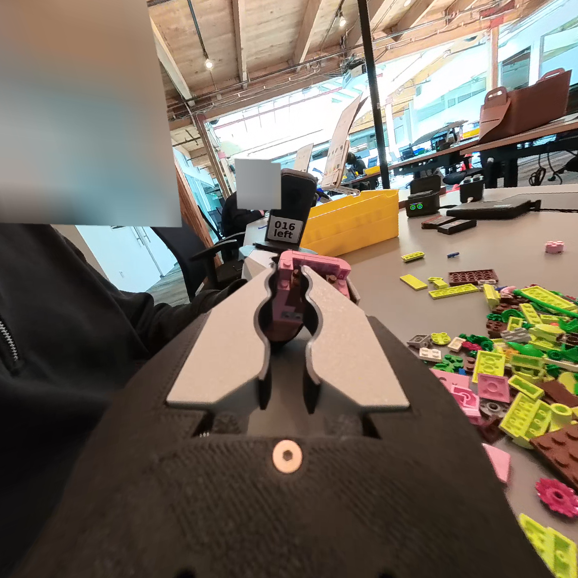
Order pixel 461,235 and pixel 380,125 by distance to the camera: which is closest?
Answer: Pixel 461,235, by the look of it.
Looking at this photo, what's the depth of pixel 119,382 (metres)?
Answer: Estimated at 0.256m.
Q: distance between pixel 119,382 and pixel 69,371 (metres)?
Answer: About 0.050m apart.
